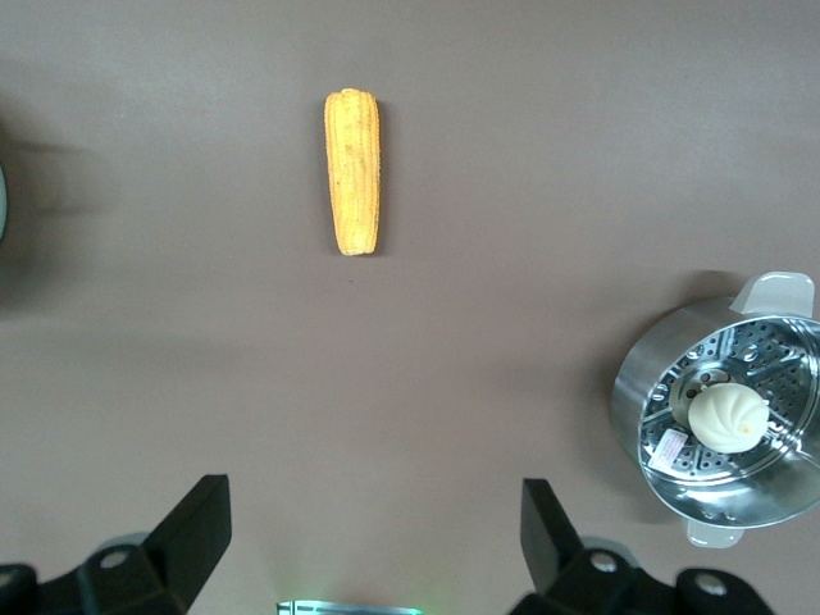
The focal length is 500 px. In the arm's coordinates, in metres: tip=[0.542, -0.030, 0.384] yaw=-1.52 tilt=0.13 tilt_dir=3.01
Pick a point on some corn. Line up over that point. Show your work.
Corn: pixel (351, 112)
Where the gripper would land: (407, 278)
Gap right in the image ≈ -0.047 m
Gap up in the image ≈ 0.163 m
Image right, in the arm's axes = (cos(yaw), sin(yaw)) = (cos(-1.52), sin(-1.52)) = (0.051, -0.999)
Image up, in the arm's axes = (-sin(yaw), cos(yaw)) = (0.999, 0.051)
Move = gap right × image right + gap up × image up = -0.047 × (0.051, -0.999) + 0.163 × (0.999, 0.051) = (0.160, 0.055) m
New position = tip + move = (0.542, -0.030) + (0.160, 0.055) = (0.702, 0.025) m
Distance to move = √(0.160² + 0.055²) = 0.169 m
Lined up before moving (within 0.02 m)? 0.169 ≥ 0.02, so no
